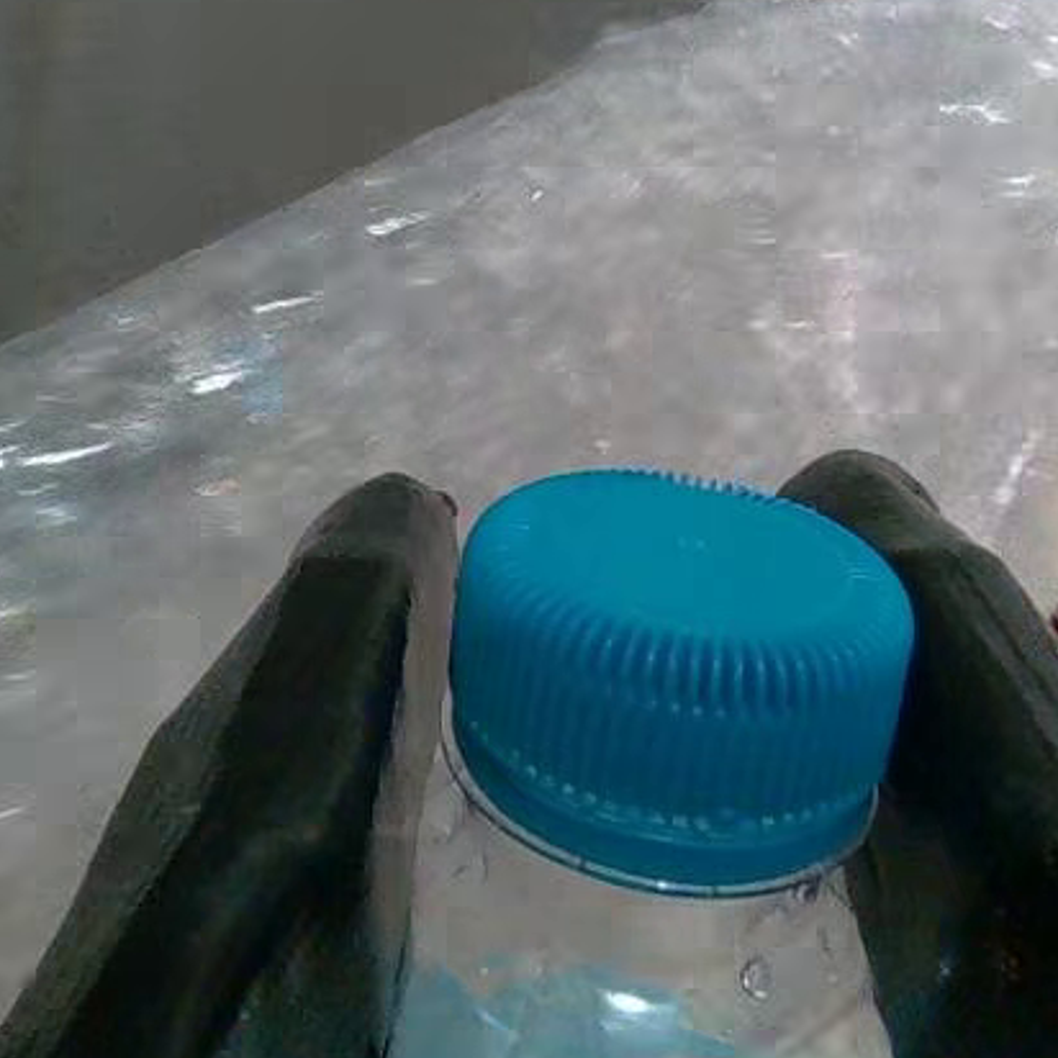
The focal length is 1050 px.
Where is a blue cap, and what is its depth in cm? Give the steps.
Location: (679, 653)
Edges: (453, 643), (895, 722)
Apparent size = √((895 - 453)² + (722 - 643)²) = 449 px
True size ≈ 3.0 cm
Depth = focal length · true size / apparent size = 1050 · 3.0 / 449 = 7.0 cm
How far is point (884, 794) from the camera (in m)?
0.07
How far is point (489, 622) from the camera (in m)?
0.07
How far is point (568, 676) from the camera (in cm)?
6.6
